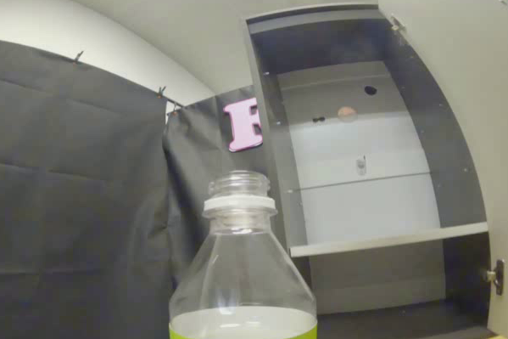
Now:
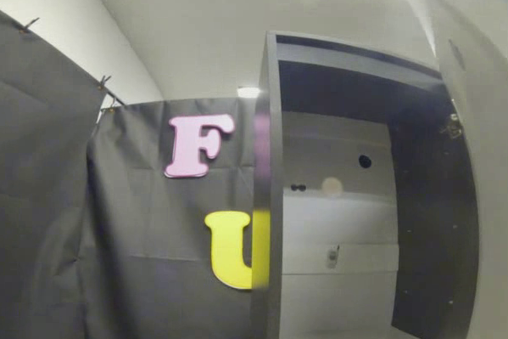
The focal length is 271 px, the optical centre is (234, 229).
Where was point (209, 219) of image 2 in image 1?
hidden
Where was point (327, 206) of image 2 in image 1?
[346, 128]
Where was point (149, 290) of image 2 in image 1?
hidden
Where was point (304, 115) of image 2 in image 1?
[309, 68]
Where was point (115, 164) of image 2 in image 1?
[188, 150]
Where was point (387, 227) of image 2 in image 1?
[406, 135]
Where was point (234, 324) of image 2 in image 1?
hidden
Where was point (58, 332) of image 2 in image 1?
[152, 286]
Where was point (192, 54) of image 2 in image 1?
[234, 56]
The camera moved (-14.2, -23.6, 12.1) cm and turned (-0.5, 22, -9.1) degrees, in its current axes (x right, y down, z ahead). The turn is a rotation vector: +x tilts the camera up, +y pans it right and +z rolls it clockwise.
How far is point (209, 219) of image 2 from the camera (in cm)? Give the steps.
In image 1: hidden, so can't triangulate
Depth ≈ 100.0 cm
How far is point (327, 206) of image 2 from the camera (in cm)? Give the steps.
In image 1: (346, 128)
Lens distortion: too large to triangulate
Depth ≈ 64.3 cm
